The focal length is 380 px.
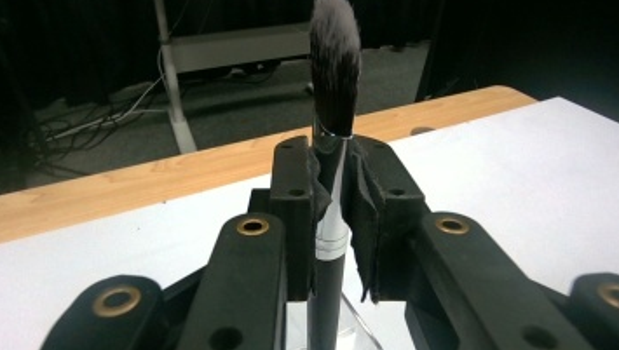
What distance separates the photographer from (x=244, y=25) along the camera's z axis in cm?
187.1

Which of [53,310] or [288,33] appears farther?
[288,33]

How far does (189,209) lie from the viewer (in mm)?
355

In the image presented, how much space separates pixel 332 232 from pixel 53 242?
31.0cm

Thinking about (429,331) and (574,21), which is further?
(574,21)

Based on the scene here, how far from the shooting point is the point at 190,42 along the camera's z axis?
1.61 meters

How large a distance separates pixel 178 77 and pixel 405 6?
151.4 centimetres

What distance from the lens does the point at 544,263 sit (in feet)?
1.06

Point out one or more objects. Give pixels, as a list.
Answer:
- black makeup brush (332, 107)

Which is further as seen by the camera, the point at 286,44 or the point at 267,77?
the point at 267,77

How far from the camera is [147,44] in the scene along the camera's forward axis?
1.95m

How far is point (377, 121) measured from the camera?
550mm

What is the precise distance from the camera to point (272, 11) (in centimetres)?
189.0

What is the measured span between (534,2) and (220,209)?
117.1cm

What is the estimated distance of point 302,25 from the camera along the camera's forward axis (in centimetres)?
186.1

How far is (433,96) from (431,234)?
1607mm

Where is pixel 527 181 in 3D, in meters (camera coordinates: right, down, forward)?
(0.241, 0.008, 0.420)

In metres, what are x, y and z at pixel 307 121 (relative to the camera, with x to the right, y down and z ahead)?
(-0.010, -0.269, 1.901)
